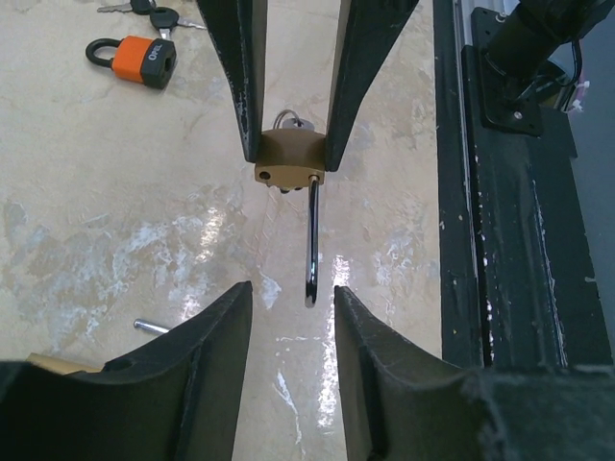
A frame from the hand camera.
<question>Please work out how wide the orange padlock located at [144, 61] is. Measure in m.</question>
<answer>0.040 m</answer>
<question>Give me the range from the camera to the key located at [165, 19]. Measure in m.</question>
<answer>0.360 m</answer>
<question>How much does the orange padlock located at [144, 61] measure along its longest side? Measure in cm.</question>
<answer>7.4 cm</answer>
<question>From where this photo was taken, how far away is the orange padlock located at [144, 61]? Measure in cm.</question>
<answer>31.6 cm</answer>
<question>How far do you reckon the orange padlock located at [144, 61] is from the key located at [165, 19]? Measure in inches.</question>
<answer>3.0 in</answer>
